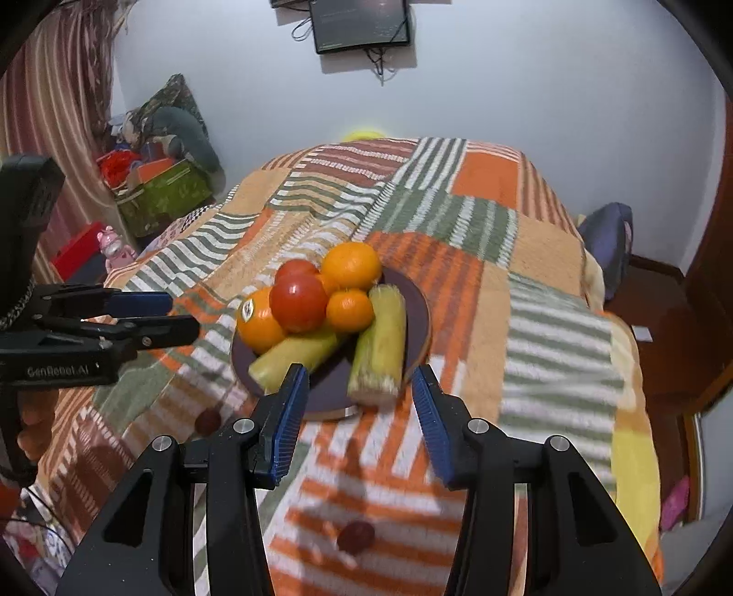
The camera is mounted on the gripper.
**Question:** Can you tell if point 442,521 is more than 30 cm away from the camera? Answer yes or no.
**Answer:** no

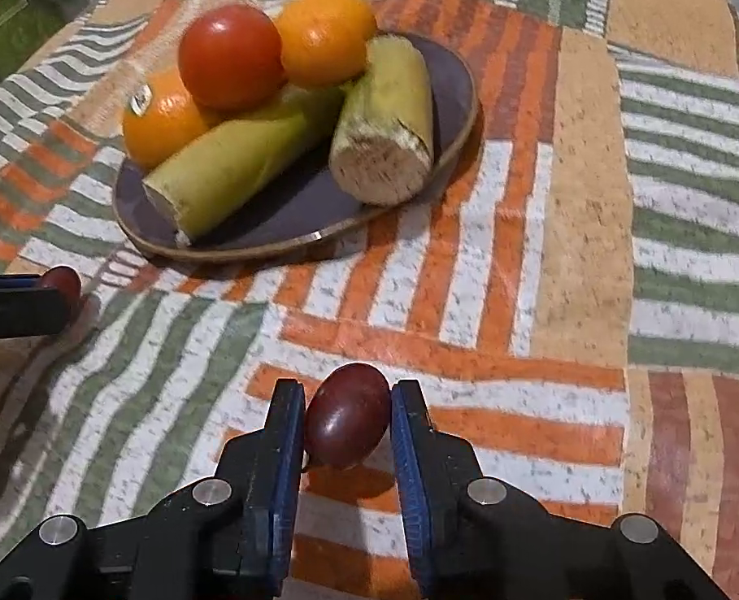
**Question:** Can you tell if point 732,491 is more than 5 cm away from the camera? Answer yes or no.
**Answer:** yes

